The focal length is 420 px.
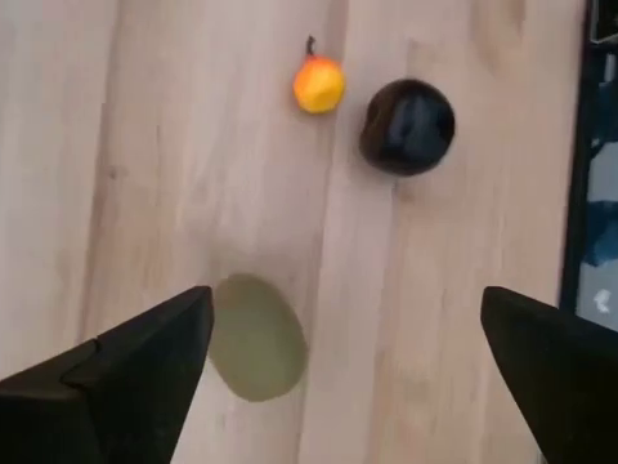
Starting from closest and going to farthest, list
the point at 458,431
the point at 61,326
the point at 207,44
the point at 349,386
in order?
the point at 61,326, the point at 207,44, the point at 349,386, the point at 458,431

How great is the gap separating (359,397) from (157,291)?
15.0cm

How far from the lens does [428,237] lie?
295 mm

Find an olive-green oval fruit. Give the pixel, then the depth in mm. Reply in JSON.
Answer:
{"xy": [256, 337], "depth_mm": 218}

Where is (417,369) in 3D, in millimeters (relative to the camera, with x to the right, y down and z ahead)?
(77, 97, 293)

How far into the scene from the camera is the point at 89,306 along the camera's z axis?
238mm

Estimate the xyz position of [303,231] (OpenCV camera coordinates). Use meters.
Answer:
(-0.004, 0.000, 0.270)

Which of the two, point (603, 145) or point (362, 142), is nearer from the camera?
point (362, 142)

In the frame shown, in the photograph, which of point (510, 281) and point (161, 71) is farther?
point (510, 281)

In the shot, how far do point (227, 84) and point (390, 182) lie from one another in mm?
124

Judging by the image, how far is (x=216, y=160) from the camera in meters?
0.26

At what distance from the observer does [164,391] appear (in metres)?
0.08

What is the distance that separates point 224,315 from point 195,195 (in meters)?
0.08

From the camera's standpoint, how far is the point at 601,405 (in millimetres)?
68

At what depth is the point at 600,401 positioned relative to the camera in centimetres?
6.8

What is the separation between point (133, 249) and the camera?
0.24 meters

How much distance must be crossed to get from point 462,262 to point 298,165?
0.14 metres

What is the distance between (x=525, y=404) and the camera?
89 millimetres
